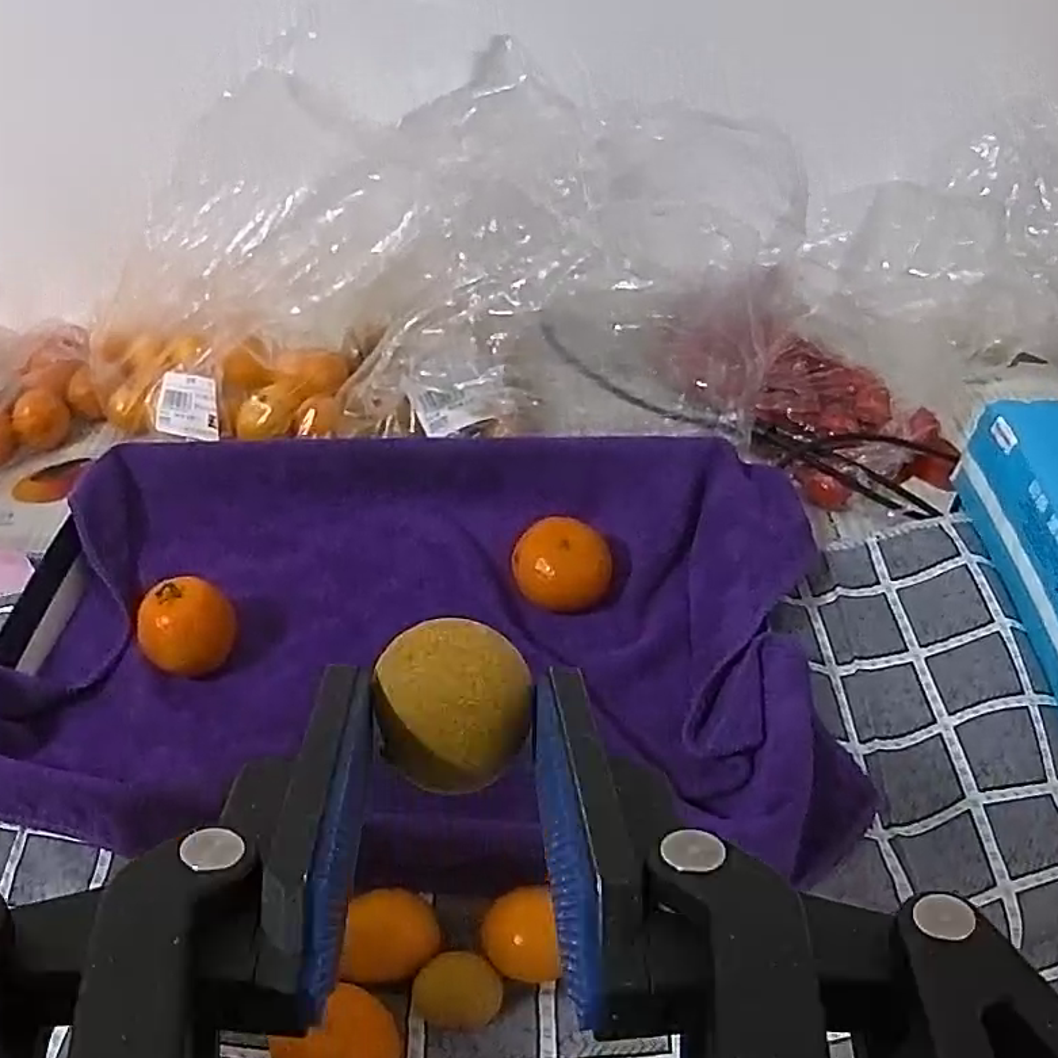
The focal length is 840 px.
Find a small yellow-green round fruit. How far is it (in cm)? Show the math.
Position in the image: (454, 705)
Opposite edges: (452, 618), (452, 793)
Size in the image = 793 - 618 = 175 px
Physical size ≈ 2.5 cm
Depth = focal length * physical size / size in the image = 840 * 2.5 / 175 = 12.0 cm
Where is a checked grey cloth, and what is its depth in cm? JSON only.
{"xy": [1045, 844], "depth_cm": 22.7}
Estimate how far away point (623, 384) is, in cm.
40.9
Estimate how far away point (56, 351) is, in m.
0.522
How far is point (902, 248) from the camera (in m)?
0.420
